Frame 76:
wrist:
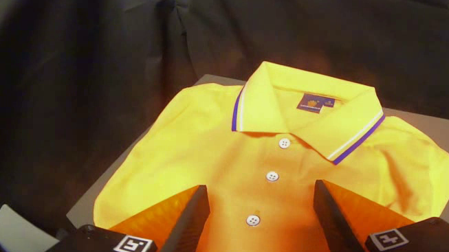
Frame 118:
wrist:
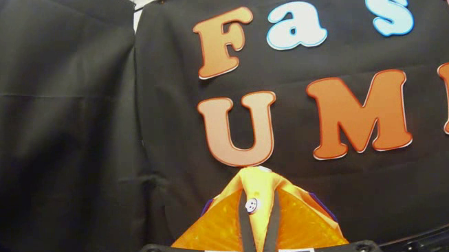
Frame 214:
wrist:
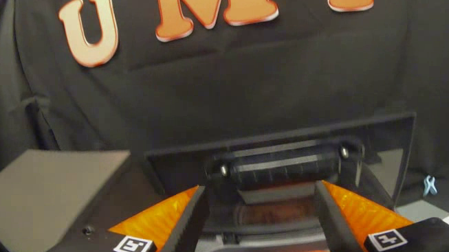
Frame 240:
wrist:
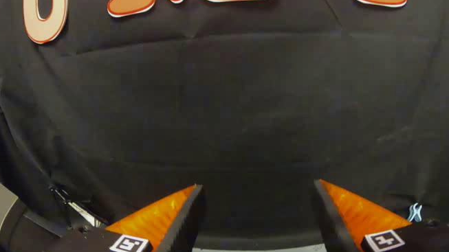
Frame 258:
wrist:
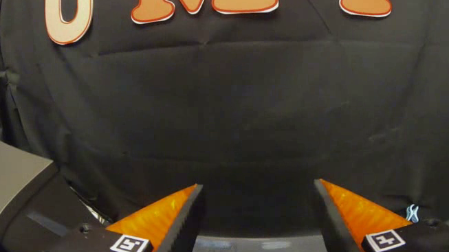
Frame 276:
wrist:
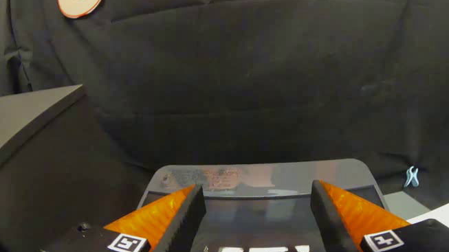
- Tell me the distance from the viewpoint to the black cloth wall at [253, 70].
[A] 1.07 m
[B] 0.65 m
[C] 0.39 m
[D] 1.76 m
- [B] 0.65 m
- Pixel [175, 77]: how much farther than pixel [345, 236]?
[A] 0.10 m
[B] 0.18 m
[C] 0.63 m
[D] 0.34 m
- [C] 0.63 m
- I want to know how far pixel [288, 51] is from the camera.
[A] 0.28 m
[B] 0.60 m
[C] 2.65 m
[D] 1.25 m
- [B] 0.60 m
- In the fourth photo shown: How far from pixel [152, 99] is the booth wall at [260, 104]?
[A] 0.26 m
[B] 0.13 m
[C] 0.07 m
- [A] 0.26 m
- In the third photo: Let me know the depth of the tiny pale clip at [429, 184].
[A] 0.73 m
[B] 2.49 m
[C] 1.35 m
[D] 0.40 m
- [A] 0.73 m
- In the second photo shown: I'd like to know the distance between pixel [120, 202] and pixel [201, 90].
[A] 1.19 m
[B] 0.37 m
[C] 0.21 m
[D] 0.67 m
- [D] 0.67 m
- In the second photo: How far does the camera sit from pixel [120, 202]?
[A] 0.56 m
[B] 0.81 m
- [B] 0.81 m
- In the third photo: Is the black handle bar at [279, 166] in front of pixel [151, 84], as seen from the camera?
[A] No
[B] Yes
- [B] Yes
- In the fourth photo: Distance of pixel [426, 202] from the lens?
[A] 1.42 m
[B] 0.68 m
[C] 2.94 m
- [B] 0.68 m
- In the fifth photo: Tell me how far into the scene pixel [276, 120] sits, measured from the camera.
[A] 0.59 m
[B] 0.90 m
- [A] 0.59 m
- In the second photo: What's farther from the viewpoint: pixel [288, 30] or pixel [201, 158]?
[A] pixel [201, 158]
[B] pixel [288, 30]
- [A] pixel [201, 158]
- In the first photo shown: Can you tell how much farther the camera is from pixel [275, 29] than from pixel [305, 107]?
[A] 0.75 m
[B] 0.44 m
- [B] 0.44 m
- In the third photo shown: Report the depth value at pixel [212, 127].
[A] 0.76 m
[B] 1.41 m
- [A] 0.76 m
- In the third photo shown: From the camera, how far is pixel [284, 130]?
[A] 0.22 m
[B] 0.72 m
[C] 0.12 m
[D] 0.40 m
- [B] 0.72 m
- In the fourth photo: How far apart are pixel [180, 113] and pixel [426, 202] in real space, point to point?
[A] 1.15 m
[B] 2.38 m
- [A] 1.15 m
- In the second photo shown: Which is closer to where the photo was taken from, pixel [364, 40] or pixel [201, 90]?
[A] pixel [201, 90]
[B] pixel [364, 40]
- [B] pixel [364, 40]
